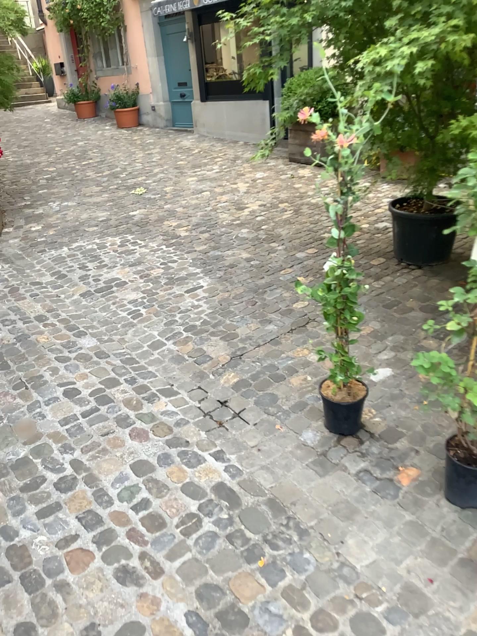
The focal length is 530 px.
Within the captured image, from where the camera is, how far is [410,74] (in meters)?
2.39

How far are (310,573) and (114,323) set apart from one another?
2.11 metres

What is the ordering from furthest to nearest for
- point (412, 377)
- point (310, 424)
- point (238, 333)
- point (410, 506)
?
point (238, 333) → point (412, 377) → point (310, 424) → point (410, 506)

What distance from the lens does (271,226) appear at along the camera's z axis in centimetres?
489

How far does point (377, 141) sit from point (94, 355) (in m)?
2.09

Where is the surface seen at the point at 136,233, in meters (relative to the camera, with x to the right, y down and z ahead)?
(-0.94, -0.73, 4.93)

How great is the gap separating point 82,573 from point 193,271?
2.63 m

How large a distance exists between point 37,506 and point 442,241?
3209 mm

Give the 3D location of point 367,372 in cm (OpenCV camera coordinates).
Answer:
(65, 31, 264)

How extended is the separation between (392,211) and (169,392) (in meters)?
2.20

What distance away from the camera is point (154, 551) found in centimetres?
178

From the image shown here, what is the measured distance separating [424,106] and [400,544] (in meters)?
2.52

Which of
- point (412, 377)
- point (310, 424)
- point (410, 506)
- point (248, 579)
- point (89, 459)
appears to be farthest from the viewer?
point (412, 377)

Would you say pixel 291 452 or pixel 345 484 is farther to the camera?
pixel 291 452

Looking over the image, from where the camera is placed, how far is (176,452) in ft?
7.34

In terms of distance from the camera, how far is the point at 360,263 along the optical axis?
3.99m

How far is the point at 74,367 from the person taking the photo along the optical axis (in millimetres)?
2881

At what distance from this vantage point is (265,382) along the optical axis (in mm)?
2691

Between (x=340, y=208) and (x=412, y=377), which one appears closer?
(x=340, y=208)

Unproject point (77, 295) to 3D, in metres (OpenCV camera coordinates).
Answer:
(-1.15, -0.11, 3.77)

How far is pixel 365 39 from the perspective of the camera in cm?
331

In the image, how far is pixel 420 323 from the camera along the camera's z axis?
3098mm

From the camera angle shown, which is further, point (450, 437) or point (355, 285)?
point (355, 285)
